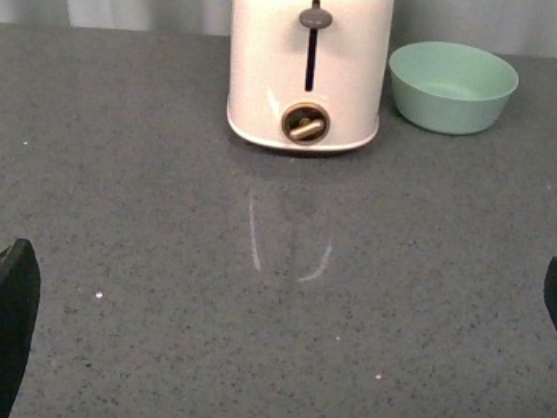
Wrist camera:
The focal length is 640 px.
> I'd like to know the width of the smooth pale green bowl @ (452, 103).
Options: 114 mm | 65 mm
114 mm
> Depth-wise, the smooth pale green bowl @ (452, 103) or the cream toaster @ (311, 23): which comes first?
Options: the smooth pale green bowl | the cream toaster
the cream toaster
